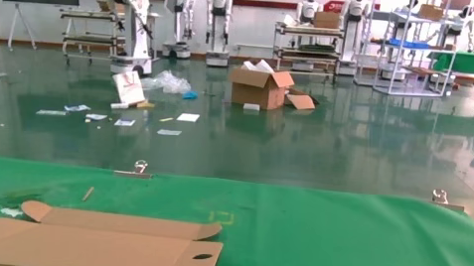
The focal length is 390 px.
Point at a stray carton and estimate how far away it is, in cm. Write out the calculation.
Position in the image: (260, 88)
Opposite edges: (233, 86), (285, 91)
Apparent span = √((285 - 233)² + (91 - 86)²) = 52 px
Real span ≈ 56.7 cm
Distance = focal length · real span / apparent span = 390 · 56.7 / 52 = 425.2 cm
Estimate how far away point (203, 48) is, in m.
6.00
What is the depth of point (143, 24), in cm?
509.2
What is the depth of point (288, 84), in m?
4.12
